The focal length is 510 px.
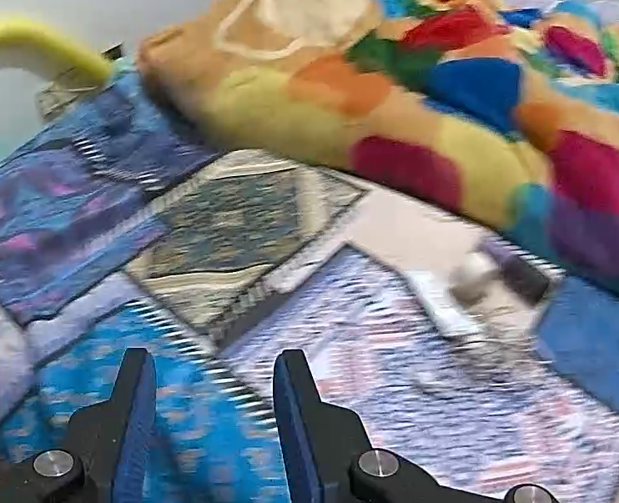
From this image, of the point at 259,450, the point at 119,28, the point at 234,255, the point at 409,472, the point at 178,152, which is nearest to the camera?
the point at 409,472

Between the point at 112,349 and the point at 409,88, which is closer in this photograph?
the point at 112,349

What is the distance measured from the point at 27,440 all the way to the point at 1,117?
1.059 m

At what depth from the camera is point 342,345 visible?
1.363 ft

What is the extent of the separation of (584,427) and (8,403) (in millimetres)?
491

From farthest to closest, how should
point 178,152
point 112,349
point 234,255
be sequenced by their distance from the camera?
1. point 178,152
2. point 234,255
3. point 112,349

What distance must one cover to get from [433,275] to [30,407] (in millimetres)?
385

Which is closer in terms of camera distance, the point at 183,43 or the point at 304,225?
the point at 304,225

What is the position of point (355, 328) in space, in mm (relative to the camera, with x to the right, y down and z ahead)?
(40, 63, 427)

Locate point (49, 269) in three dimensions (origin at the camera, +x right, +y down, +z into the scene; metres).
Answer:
(-0.260, 0.020, 0.472)

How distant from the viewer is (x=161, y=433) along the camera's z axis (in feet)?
1.196

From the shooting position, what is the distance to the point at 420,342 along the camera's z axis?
1.363ft

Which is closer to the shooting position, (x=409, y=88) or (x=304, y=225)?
(x=304, y=225)

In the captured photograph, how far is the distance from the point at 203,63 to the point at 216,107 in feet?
0.298

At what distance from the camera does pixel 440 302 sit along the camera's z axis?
1.413 ft

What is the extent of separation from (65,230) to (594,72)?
0.868 meters

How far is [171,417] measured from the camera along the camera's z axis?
0.370 metres

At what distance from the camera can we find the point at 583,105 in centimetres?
53.1

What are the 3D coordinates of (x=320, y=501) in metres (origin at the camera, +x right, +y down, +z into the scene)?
(0.003, 0.040, 0.076)

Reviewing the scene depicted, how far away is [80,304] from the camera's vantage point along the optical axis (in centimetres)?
45.0

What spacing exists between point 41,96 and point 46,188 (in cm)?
85.2

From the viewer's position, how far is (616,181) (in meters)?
0.477

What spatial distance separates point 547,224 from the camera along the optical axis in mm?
506
